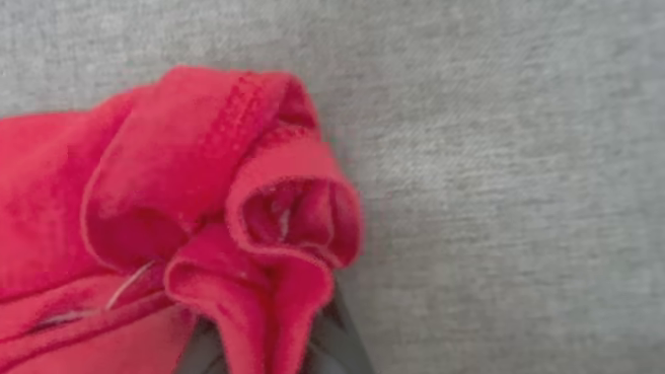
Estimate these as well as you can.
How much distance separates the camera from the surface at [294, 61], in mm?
96 millimeters

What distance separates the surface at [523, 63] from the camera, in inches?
3.7 inches

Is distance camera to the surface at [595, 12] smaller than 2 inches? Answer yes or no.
No

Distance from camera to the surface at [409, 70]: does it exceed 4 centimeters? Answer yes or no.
Yes

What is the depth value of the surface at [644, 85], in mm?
93 millimeters

